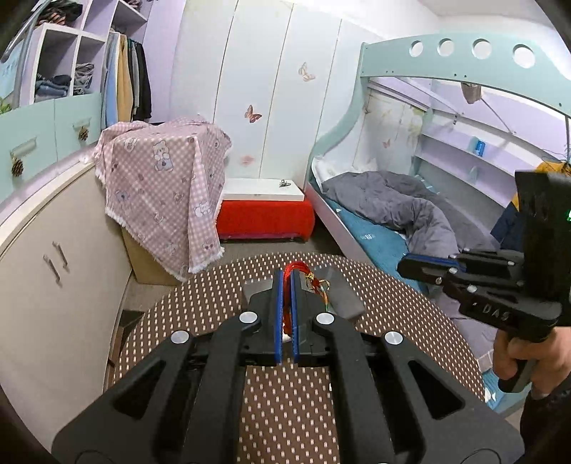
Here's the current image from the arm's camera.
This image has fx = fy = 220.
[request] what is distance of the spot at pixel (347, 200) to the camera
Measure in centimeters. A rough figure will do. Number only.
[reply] 133
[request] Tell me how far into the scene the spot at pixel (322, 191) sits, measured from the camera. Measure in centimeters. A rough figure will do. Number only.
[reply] 149
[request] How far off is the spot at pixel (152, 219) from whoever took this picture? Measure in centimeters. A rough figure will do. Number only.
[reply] 85
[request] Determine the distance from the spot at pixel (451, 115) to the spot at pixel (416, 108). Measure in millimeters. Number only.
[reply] 362
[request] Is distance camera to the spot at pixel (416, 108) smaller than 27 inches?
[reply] no
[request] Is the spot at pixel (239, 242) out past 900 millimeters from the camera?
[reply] yes
